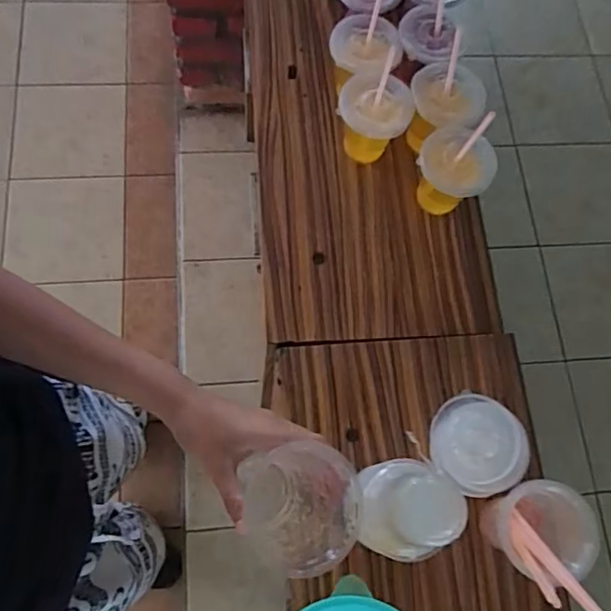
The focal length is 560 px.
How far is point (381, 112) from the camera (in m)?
0.666
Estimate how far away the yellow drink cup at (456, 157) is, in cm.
68.1
